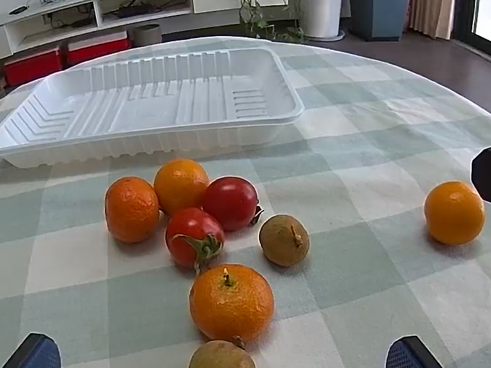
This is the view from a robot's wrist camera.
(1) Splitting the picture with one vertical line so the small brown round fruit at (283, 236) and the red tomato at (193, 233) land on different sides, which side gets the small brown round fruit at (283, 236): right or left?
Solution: right
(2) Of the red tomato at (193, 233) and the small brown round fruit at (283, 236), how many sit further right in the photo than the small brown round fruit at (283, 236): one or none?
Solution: none
